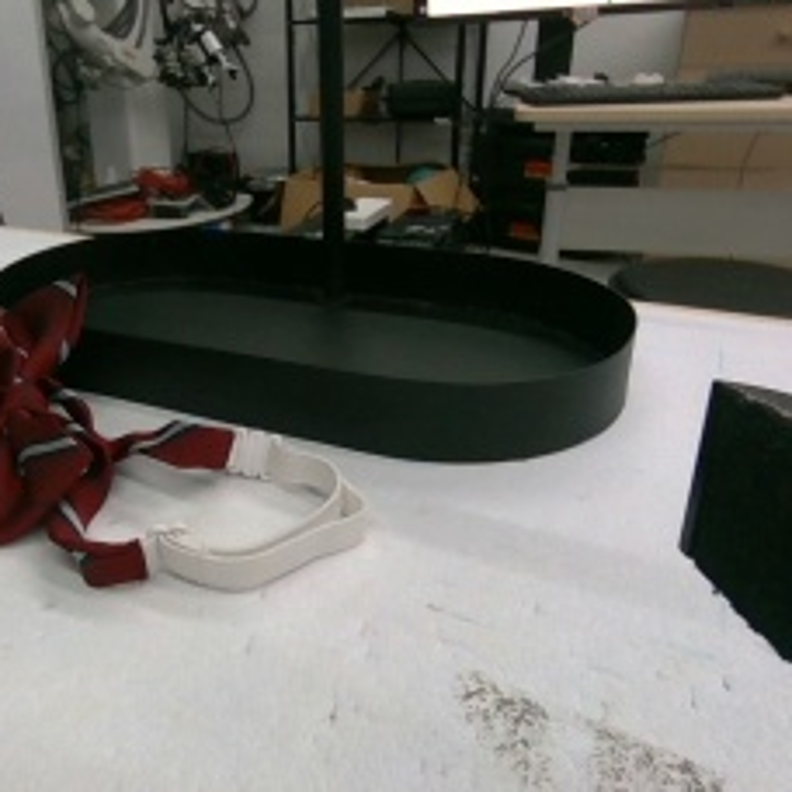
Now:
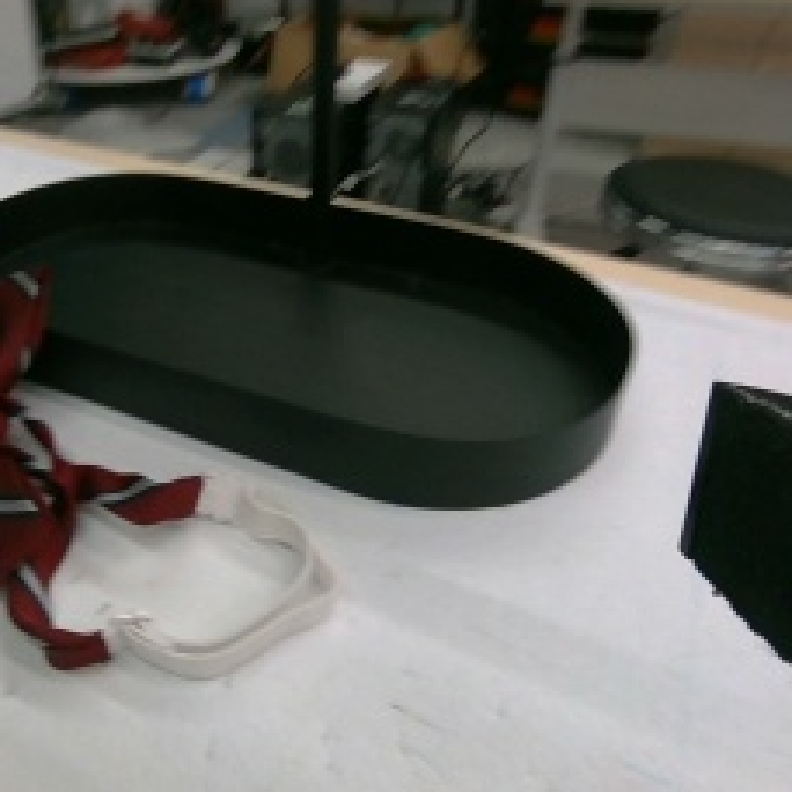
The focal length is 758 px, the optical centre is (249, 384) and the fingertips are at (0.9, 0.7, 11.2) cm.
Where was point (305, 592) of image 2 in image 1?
[335, 512]
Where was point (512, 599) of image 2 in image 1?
[540, 526]
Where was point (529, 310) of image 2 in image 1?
[536, 321]
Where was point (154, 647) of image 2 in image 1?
[189, 553]
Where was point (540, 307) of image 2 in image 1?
[545, 318]
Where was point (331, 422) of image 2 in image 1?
[353, 376]
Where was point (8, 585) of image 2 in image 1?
[48, 522]
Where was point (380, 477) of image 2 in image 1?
[403, 438]
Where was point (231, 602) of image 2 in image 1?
[263, 533]
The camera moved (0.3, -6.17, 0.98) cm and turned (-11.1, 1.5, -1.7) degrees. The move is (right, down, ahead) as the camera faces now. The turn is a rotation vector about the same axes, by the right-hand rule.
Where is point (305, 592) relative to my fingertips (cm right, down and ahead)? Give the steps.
In image 1: (335, 512)
Lens distortion: small
Corrected for the turn = (335, 512) rotated by (11.1, -1.5, 1.7) degrees = (312, 366)
Disparity in y = 366 − 592 = -226 px
Pixels from centre = 366 − 384 = -18 px
Depth = (focal length × move down − pixels from centre × move ahead) / disparity = (758 × (-6.17) − (-18) × 0.98) / (-226) = (-4676.86 − (-17.64)) / (-226) = -4659.22 / (-226) = 20.6 cm
Right of the camera = (x − centre x) × depth / focal length = (305 − 249) × 20.6 / 758 = 1.5 cm
Down from the camera = (y − centre y) × depth / focal length = (592 − 384) × 20.6 / 758 = 5.7 cm
From the fingertips = (right, down, depth) − fingertips = (1.5, 5.7, 20.6) − (0.9, 0.7, 11.2) = (0.6, 5.0, 9.4) cm
Between the fingers? no
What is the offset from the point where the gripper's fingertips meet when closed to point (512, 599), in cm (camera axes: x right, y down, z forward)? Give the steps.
In image 1: (540, 526)
Lens distortion: small
Corrected for the turn = (540, 526) rotated by (11.1, -1.5, 1.7) degrees = (510, 385)
Disparity in y = 385 − 599 = -214 px
Pixels from centre = 385 − 384 = 1 px
Depth = (focal length × move down − pixels from centre × move ahead) / disparity = (758 × (-6.17) − 1 × 0.98) / (-214) = (-4676.86 − 0.98) / (-214) = -4677.84 / (-214) = 21.9 cm
Right of the camera = (x − centre x) × depth / focal length = (512 − 249) × 21.9 / 758 = 7.6 cm
Down from the camera = (y − centre y) × depth / focal length = (599 − 384) × 21.9 / 758 = 6.2 cm
From the fingertips = (right, down, depth) − fingertips = (7.6, 6.2, 21.9) − (0.9, 0.7, 11.2) = (6.7, 5.5, 10.7) cm
Between the fingers? no
